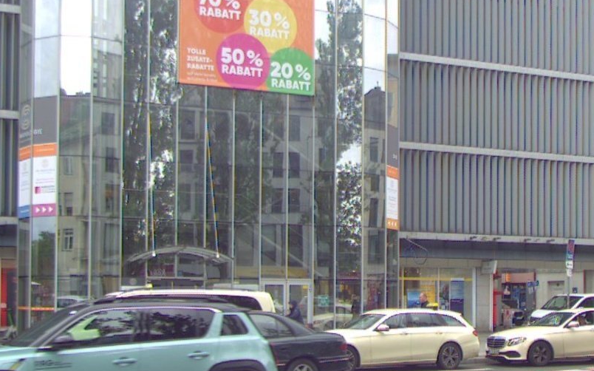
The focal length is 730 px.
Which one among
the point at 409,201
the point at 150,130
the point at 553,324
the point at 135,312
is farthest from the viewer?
the point at 409,201

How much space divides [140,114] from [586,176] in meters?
22.6

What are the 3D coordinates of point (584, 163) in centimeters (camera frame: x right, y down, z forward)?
(1439, -101, 3671)

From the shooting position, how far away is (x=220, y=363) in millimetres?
8045

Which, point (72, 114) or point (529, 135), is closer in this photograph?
point (72, 114)

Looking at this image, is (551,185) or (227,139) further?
(551,185)

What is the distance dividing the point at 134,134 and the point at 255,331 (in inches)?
914

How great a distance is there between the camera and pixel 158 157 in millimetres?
31132

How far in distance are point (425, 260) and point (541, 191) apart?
6691mm

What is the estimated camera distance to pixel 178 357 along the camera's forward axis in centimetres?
786

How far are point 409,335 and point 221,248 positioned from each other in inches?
307

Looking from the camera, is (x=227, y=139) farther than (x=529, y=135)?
No

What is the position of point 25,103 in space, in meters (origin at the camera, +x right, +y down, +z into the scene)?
(-8.98, -2.54, 24.71)

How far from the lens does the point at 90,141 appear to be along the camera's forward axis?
24074 millimetres

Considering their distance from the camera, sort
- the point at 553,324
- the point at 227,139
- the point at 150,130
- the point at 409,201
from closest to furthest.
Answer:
the point at 553,324, the point at 227,139, the point at 150,130, the point at 409,201

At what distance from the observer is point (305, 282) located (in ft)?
84.6

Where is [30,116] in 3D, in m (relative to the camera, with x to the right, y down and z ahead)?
(-8.73, -2.12, 24.46)

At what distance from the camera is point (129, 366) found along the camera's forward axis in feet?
24.9

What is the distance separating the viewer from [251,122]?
26.2m

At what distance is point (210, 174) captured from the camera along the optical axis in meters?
29.3

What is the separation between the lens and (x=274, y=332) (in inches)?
337

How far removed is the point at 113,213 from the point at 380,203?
31.5 feet

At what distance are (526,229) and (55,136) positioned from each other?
22871 mm
